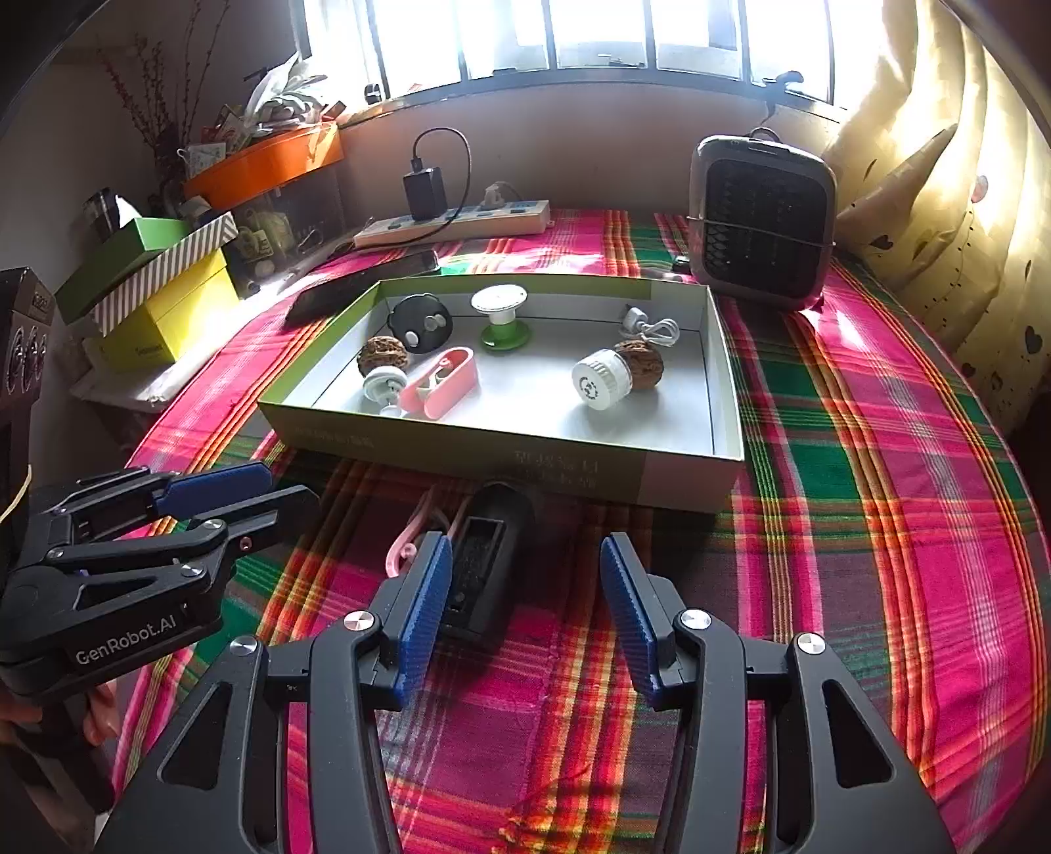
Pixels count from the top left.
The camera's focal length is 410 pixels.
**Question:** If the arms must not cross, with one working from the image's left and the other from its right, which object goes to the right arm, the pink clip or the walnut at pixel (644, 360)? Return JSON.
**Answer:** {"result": "the walnut"}

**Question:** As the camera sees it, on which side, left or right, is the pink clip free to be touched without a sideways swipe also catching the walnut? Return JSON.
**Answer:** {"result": "left"}

